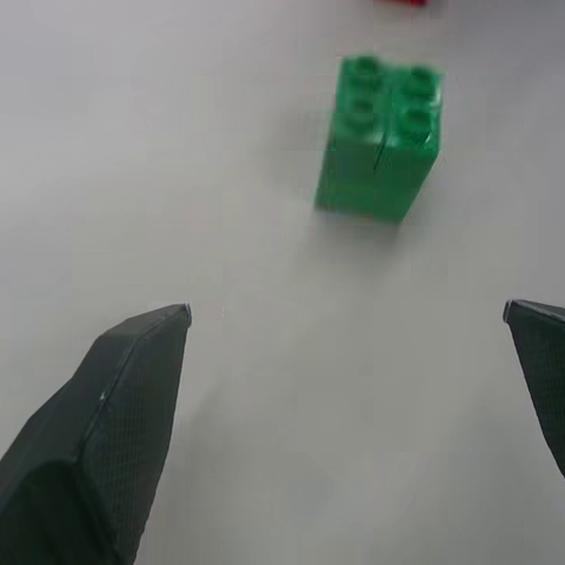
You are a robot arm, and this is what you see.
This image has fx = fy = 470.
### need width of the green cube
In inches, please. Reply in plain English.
Around 1.2 in, I'd say.

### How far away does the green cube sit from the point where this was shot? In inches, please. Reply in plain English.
5.2 in from the camera.

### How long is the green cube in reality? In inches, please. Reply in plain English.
Around 1.9 in long.

